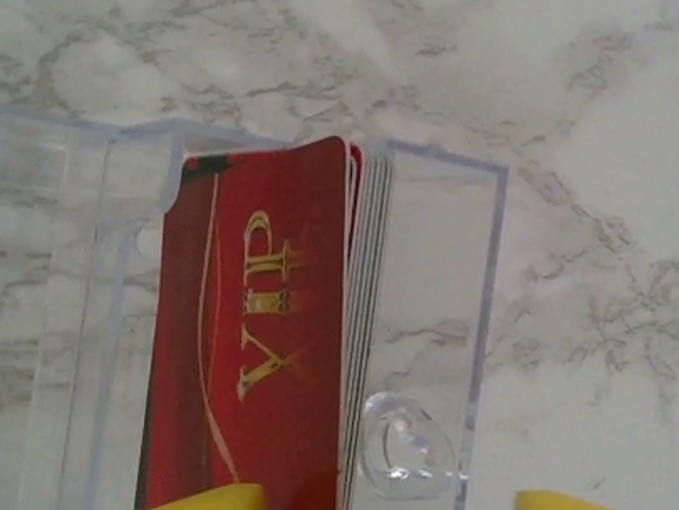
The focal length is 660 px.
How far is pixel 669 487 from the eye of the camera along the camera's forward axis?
29.3 cm

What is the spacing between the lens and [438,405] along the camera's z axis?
8.87 inches

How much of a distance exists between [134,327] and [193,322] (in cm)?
6.4

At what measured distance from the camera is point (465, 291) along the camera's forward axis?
0.751ft

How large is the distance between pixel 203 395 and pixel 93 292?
7.1 centimetres

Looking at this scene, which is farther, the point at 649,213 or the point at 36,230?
the point at 649,213

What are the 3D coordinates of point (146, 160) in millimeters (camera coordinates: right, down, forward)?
(-50, -25, 176)

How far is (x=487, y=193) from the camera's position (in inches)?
9.13

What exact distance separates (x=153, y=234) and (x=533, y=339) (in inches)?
5.75

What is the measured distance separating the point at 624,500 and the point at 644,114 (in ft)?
0.549

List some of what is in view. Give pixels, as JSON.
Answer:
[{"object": "clear case", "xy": [430, 277]}]

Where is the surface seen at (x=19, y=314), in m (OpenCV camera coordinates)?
(-0.076, 0.014, 0.163)

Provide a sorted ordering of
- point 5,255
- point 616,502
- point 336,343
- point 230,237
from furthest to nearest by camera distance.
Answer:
1. point 616,502
2. point 5,255
3. point 230,237
4. point 336,343

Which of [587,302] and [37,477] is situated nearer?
[37,477]

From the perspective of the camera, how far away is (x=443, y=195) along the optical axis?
8.77 inches

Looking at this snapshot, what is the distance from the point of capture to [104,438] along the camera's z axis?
17.3cm

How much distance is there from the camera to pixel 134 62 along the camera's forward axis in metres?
0.173

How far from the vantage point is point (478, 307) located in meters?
0.232
